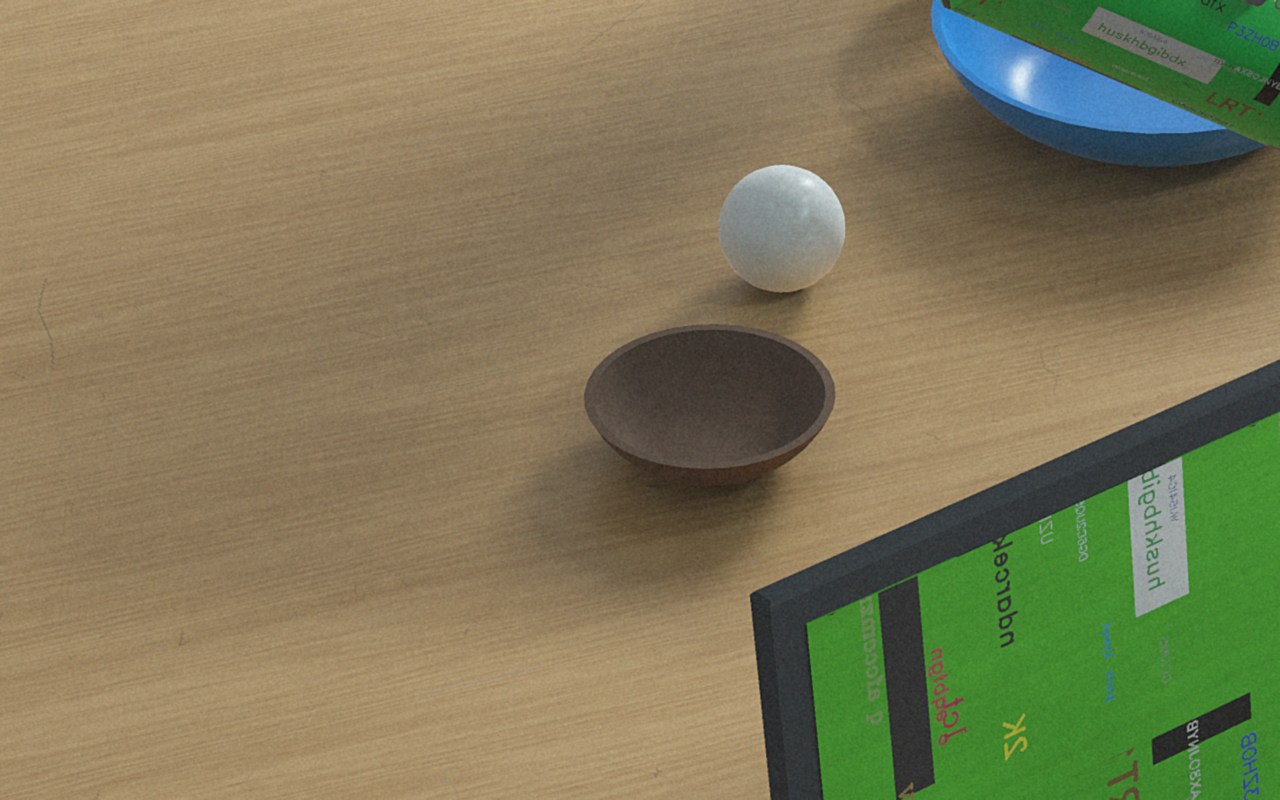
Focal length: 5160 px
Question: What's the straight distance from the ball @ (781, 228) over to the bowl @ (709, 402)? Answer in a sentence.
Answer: The actual distance between the ball @ (781, 228) and the bowl @ (709, 402) is close to 0.2 ft.

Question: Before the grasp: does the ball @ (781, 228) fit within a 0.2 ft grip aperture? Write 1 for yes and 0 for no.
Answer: 1

